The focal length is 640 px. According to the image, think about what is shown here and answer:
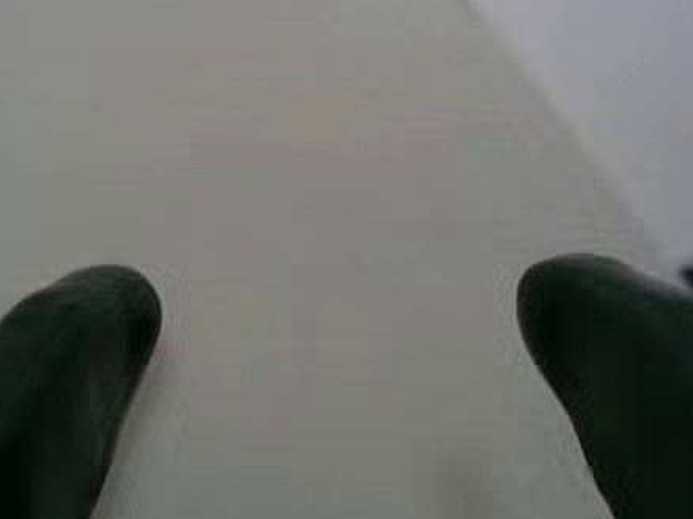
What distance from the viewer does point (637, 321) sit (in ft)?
0.250

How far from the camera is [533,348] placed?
10.3 centimetres

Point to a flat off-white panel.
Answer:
[262,145]

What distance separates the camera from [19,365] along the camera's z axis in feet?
0.212

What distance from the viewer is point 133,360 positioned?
0.279 feet

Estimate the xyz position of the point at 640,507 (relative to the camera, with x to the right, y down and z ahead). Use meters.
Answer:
(0.034, 0.029, 0.078)

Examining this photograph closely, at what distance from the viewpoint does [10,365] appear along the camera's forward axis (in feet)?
0.211

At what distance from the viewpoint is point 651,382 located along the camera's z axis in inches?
2.86

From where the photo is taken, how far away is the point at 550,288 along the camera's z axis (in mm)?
95

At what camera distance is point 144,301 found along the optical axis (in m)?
0.091

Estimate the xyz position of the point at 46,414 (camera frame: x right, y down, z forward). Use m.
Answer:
(-0.031, 0.016, 0.064)
